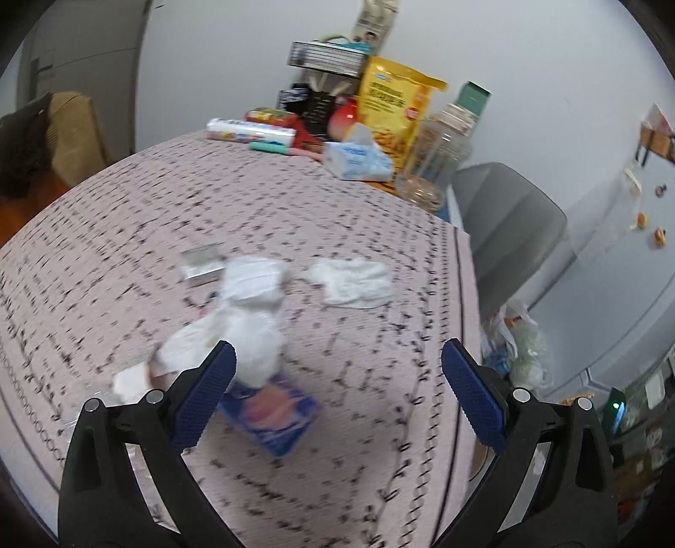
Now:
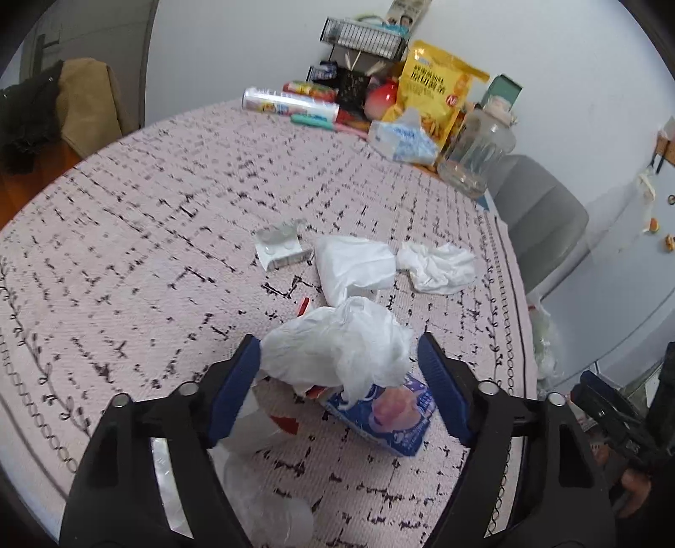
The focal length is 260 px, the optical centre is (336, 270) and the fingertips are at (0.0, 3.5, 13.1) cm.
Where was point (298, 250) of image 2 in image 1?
[215, 269]
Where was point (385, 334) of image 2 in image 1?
[255, 342]
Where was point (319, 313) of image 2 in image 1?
[203, 321]
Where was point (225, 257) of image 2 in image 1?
[161, 275]
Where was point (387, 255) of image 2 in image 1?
[272, 271]
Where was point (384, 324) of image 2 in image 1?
[258, 333]
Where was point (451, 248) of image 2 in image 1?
[362, 262]
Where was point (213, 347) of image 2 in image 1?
[139, 345]
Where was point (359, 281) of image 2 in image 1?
[239, 294]
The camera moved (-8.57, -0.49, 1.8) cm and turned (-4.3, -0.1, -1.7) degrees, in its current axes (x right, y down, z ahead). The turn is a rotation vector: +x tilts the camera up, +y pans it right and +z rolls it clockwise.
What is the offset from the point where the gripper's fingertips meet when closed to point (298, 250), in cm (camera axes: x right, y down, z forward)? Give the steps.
In image 1: (215, 269)
Lens distortion: too large to triangulate
Depth: about 22.3 cm
Right of the camera = (x - centre x) * depth / focal length = (298 - 336) * 22.3 / 260 = -3.3 cm
Down from the camera = (y - centre y) * depth / focal length = (250 - 270) * 22.3 / 260 = -1.7 cm
From the fingertips = (right, down, depth) - fingertips = (-3.3, -1.7, 22.3) - (0.0, 3.5, 13.1) = (-3.3, -5.2, 9.2) cm
Between the fingers? no
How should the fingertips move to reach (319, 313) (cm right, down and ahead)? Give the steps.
In image 1: (203, 321)
Lens distortion: too large to triangulate
Depth: about 14.8 cm
Right of the camera = (x - centre x) * depth / focal length = (319 - 336) * 14.8 / 260 = -1.0 cm
Down from the camera = (y - centre y) * depth / focal length = (313 - 270) * 14.8 / 260 = 2.4 cm
From the fingertips = (right, down, depth) - fingertips = (-1.0, 2.4, 14.8) - (0.0, 3.5, 13.1) = (-1.0, -1.1, 1.7) cm
Between the fingers? no
